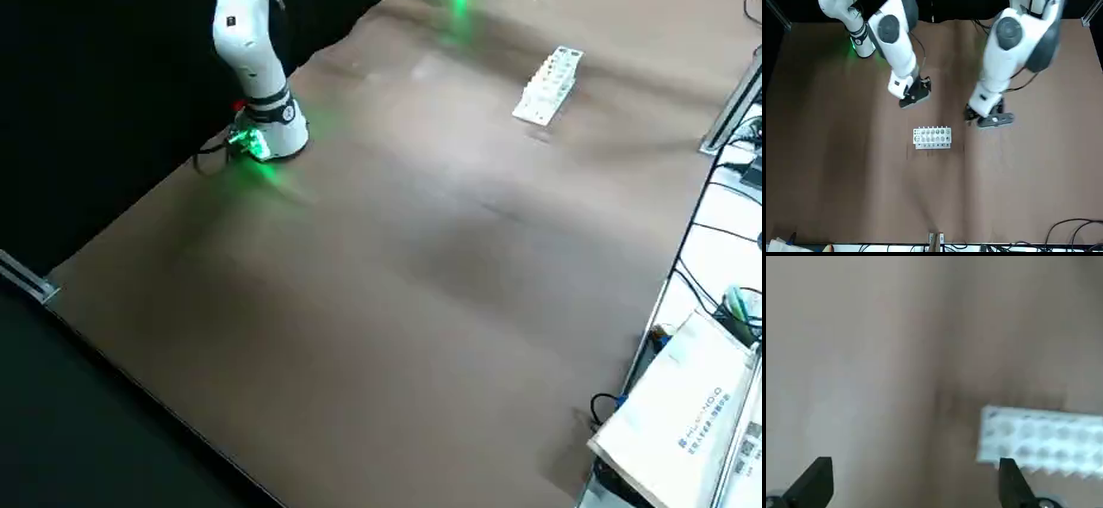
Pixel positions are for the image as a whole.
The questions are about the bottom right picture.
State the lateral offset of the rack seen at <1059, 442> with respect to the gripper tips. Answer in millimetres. Right: 205 mm.
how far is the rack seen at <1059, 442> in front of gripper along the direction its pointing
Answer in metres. 0.285 m.
